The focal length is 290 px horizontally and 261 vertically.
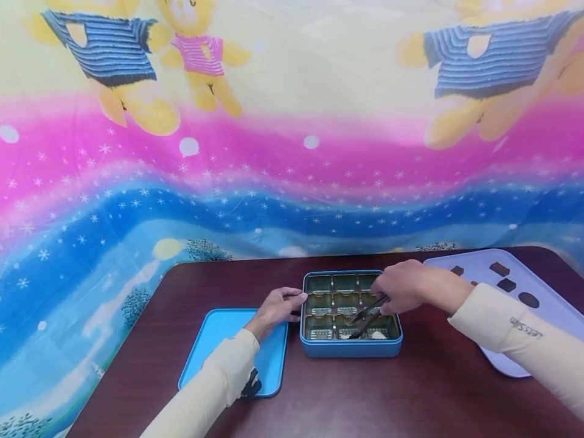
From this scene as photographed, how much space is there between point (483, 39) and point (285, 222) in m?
0.505

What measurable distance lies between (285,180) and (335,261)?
0.332m

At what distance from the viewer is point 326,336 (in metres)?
0.570

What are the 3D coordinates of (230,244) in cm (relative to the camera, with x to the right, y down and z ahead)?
(-15.9, 7.4, 74.6)

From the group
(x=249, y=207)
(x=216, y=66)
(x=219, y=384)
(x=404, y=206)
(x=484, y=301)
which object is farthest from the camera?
(x=249, y=207)

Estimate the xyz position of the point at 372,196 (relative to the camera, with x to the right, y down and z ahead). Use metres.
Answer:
(0.163, -0.051, 0.576)

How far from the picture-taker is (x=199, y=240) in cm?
78.2

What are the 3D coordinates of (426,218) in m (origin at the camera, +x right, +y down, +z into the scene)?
(0.305, -0.002, 0.637)

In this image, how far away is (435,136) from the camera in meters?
0.458

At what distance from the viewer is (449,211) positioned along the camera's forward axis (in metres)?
0.656

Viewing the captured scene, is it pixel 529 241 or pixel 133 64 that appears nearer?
pixel 133 64

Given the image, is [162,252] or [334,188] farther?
[162,252]

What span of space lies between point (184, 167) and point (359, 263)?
520mm

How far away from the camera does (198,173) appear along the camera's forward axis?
1.975 feet

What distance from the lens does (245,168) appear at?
62.4 cm

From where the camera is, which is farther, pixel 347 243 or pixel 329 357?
pixel 347 243

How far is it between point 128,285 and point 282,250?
0.366 metres

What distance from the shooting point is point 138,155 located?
0.611 m

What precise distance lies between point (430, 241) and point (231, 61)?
0.637 meters

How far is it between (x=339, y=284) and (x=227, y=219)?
0.307 meters

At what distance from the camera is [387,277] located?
433 mm

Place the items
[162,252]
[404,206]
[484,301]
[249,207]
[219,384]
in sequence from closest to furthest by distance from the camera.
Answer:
[484,301] < [219,384] < [404,206] < [249,207] < [162,252]

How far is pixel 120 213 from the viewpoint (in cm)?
65.5
